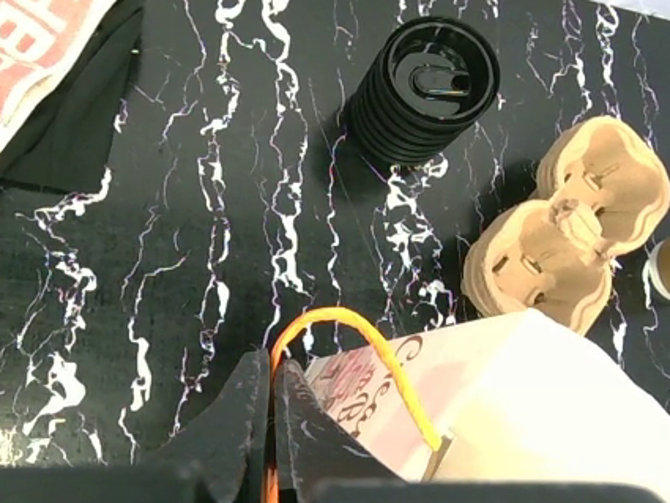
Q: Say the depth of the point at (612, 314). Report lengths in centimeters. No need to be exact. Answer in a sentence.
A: From where the picture was taken, the point at (612, 314) is about 59 centimeters away.
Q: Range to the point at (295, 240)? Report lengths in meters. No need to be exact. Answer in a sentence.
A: The estimated depth of the point at (295, 240) from the camera is 0.50 meters.
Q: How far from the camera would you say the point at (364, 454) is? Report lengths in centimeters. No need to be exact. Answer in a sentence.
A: Along the camera's viewing axis, the point at (364, 454) is 9 centimeters out.
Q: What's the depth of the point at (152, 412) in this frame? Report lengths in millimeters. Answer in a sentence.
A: The point at (152, 412) is at a depth of 431 millimeters.
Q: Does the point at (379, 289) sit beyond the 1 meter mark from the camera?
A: no
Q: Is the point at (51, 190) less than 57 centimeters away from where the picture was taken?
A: yes
